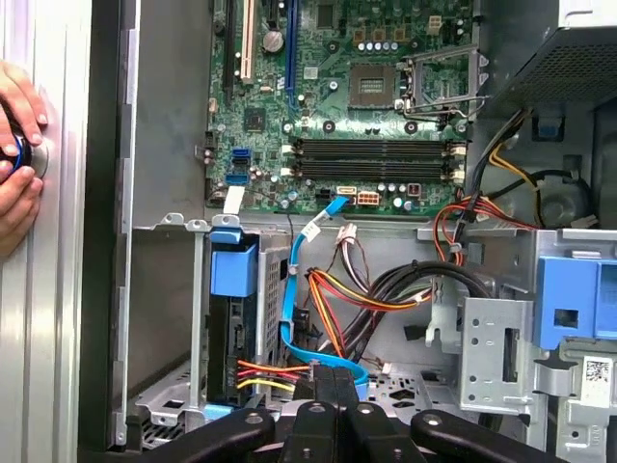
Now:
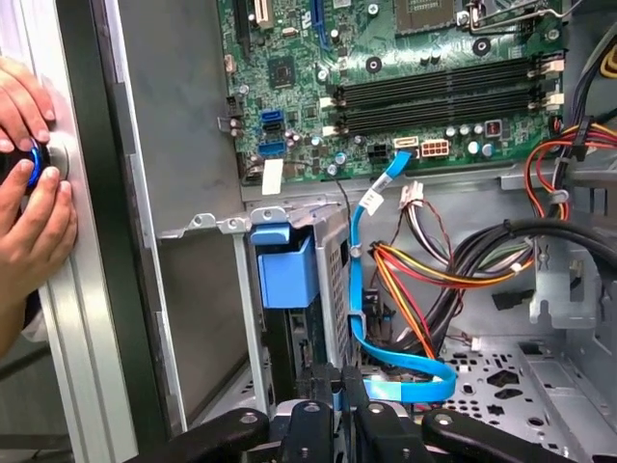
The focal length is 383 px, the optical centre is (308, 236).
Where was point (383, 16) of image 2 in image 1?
[340, 92]
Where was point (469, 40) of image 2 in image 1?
[402, 121]
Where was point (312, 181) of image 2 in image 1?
[267, 212]
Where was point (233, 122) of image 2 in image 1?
[207, 153]
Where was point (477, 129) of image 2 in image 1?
[401, 188]
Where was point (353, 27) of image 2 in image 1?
[316, 95]
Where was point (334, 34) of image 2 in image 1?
[300, 98]
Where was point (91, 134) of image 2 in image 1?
[96, 138]
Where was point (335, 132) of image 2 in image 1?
[290, 174]
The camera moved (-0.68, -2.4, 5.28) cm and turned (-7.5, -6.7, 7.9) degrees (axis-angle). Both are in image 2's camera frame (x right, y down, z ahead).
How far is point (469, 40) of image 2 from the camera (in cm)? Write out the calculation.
Same point in image 1: (402, 121)
Lens distortion: small
Without the rotation = (402, 121) rotated by (7.5, 6.7, -7.9) degrees = (435, 42)
Shift in x = 435 - 469 = -34 px
Pixels from centre = 435 - 308 = 127 px
Depth = (focal length * move right - pixels from centre * move ahead) / shift = (383 * (-0.68) - 127 * 5.28) / (-34) = (-260.44 - 670.56) / (-34) = -931 / (-34) = 27.4 cm
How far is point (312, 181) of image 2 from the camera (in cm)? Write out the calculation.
Same point in image 1: (267, 212)
Lens distortion: small
Without the rotation = (267, 212) rotated by (7.5, 6.7, -7.9) degrees = (305, 164)
Shift in y = 164 - 181 = -17 px
Pixels from centre = 164 - 236 = -72 px
Depth = (focal length * move down - pixels from centre * move ahead) / shift = (383 * (-2.4) - (-72) * 5.28) / (-17) = (-919.2 - (-380.16)) / (-17) = -539.04 / (-17) = 31.7 cm
